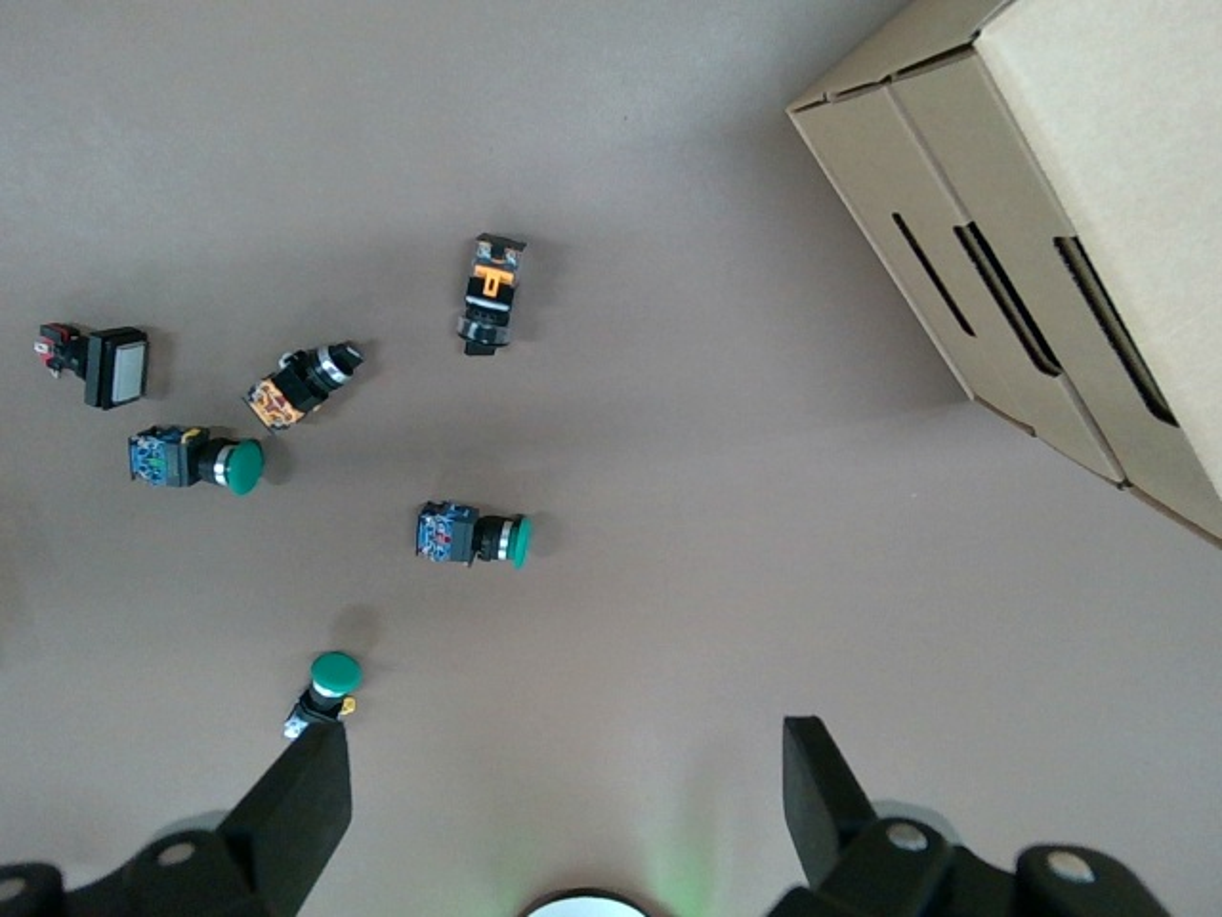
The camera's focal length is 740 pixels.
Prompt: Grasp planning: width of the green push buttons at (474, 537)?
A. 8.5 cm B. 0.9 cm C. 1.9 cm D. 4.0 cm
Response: D

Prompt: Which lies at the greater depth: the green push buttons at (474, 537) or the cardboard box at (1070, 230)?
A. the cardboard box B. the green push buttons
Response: B

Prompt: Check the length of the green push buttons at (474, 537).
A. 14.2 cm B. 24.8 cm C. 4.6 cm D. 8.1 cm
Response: D

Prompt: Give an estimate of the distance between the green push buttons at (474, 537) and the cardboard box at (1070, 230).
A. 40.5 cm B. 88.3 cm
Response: A

